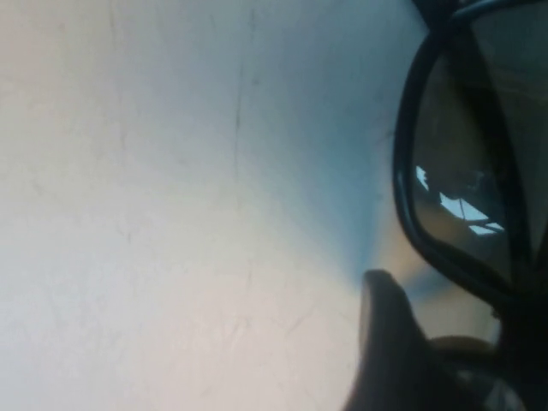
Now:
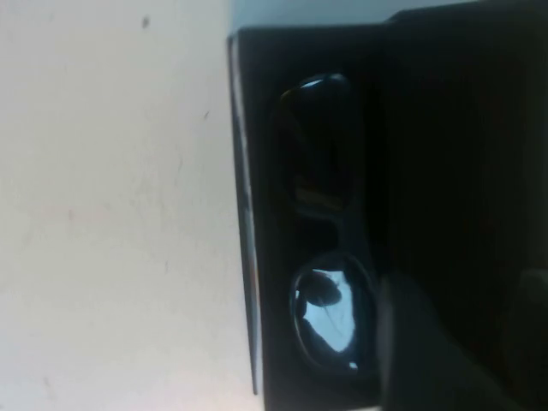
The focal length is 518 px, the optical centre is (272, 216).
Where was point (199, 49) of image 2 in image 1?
out of view
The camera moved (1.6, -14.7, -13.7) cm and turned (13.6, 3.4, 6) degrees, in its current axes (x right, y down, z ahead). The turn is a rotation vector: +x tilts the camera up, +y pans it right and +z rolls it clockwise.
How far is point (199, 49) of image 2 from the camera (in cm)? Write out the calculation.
Match in image 1: out of view, so can't triangulate
Estimated depth ≈ 23.0 cm
